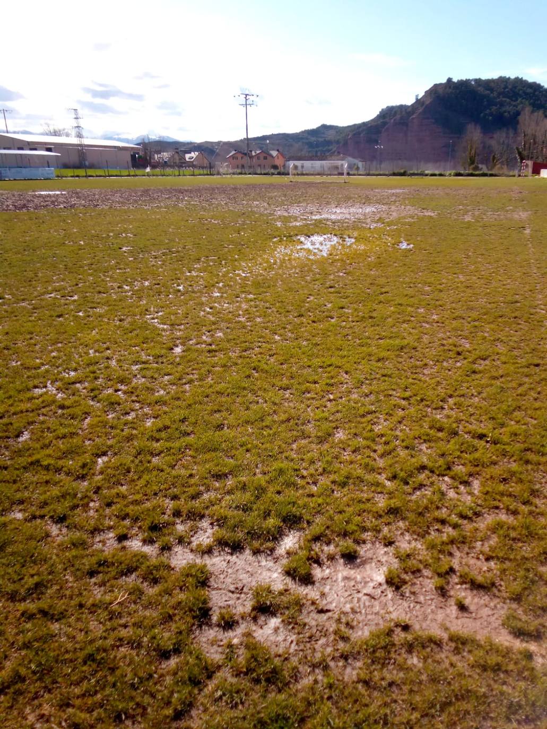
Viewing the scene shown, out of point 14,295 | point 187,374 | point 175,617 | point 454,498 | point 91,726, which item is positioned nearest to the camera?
point 91,726

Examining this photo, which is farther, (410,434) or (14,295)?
(14,295)

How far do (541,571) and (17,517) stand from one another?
5.10 meters

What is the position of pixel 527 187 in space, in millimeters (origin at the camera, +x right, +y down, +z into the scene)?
(25216, -17556, 41625)

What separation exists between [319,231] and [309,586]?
18.8m

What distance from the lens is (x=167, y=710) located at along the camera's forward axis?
2.79 metres

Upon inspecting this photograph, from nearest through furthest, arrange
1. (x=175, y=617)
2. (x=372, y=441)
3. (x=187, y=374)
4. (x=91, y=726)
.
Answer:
1. (x=91, y=726)
2. (x=175, y=617)
3. (x=372, y=441)
4. (x=187, y=374)

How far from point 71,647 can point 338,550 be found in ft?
7.66

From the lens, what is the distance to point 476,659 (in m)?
3.08

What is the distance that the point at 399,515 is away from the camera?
14.4 feet

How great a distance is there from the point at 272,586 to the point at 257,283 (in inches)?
389

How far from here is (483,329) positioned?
9.04 metres

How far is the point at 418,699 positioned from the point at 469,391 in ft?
15.6

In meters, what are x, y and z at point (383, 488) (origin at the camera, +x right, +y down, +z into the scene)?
(1.24, 1.40, 4.73)

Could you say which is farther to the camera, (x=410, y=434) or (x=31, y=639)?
(x=410, y=434)

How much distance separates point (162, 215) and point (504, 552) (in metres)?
25.3

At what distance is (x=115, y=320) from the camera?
382 inches

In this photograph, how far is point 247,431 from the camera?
18.8 ft

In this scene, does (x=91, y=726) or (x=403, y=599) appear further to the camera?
(x=403, y=599)

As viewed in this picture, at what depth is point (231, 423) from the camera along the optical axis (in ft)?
19.3

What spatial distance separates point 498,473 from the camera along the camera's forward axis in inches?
195

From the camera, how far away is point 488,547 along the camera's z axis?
4.02 metres

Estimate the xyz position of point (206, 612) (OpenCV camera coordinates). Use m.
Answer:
(-0.55, 2.04, 3.46)
